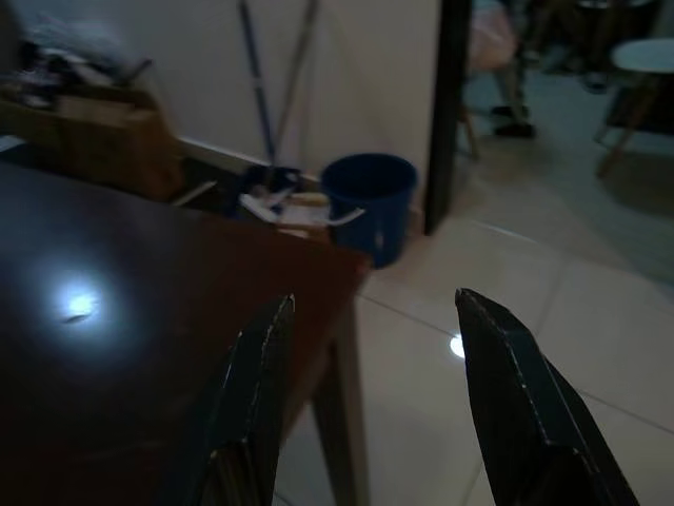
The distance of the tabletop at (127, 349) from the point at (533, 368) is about 27.3cm.
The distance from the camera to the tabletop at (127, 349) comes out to 28.0cm.
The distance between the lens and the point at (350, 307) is 30.6cm.
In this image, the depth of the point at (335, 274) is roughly 31.2cm.
